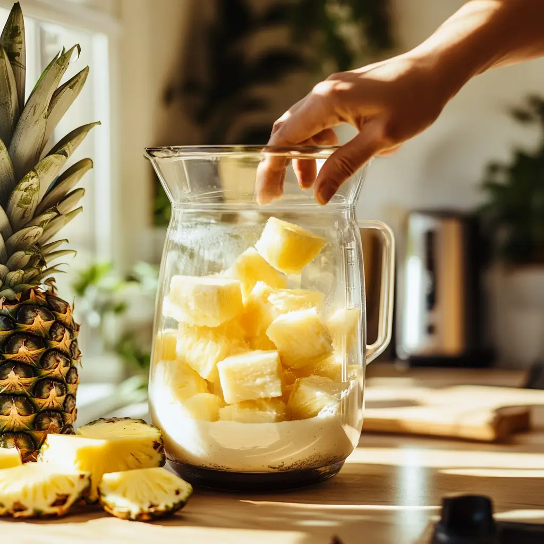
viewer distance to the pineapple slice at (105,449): 29.9 inches
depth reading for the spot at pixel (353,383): 31.8 inches
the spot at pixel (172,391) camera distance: 30.9 inches
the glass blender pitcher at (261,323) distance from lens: 30.6 inches
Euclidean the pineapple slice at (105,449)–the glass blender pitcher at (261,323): 5.3 inches
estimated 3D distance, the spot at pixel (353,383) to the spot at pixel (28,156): 11.6 inches
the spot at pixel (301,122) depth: 32.4 inches
